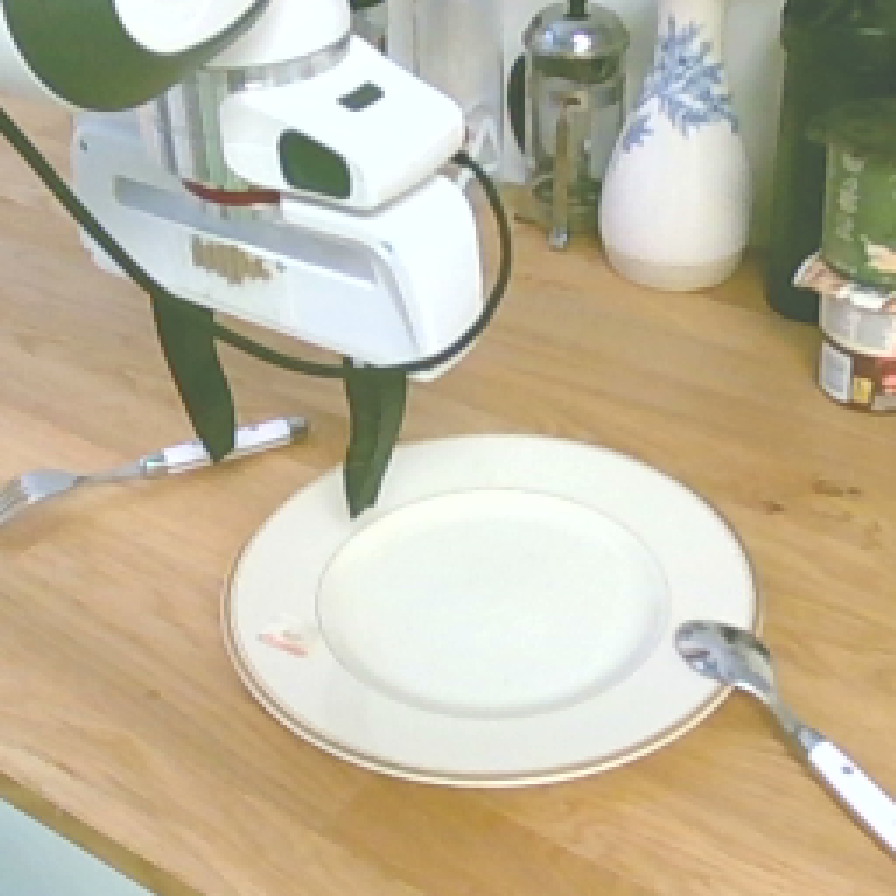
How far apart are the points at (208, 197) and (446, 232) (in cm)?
9.9
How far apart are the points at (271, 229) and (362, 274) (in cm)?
4.8
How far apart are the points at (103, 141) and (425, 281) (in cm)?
16.7
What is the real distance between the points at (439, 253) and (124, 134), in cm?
15.4
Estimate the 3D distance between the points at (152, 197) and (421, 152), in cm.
14.4
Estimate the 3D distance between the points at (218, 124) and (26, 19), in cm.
11.7
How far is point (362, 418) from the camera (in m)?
0.607
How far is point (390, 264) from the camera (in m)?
0.534
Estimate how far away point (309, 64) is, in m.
0.511
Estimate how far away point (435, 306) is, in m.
0.536
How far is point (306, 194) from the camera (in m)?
0.520
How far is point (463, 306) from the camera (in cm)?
55.3
